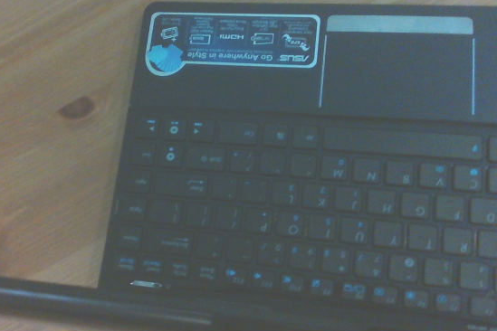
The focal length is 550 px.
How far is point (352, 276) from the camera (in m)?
0.304
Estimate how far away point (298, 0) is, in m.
0.356
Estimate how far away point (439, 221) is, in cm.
30.2
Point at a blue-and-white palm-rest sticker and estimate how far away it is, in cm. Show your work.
Location: (231, 41)
Edge pixels: (148, 43), (317, 46)
Apparent size = √((317 − 148)² + (46 − 43)²) = 169 px
Real size ≈ 10.8 cm
Depth = focal length × real size ÷ apparent size = 550 × 10.8 ÷ 169 = 35.1 cm
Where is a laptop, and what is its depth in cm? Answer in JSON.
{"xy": [307, 206], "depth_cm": 31.6}
